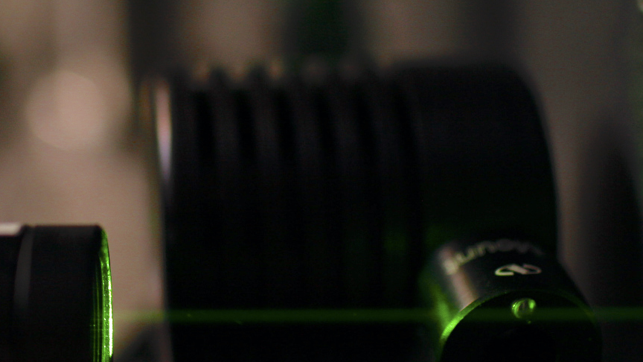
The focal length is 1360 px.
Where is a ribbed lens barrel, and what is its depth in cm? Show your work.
Location: (333, 207)
Edge pixels: (166, 275), (538, 121)
Apparent span = √((538 − 166)² + (275 − 121)²) = 403 px
Real span ≈ 7.0 cm
Depth = focal length × real span / apparent span = 1360 × 7.0 / 403 = 23.6 cm
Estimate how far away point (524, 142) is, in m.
0.232
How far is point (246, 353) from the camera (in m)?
0.244
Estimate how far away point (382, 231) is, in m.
0.232
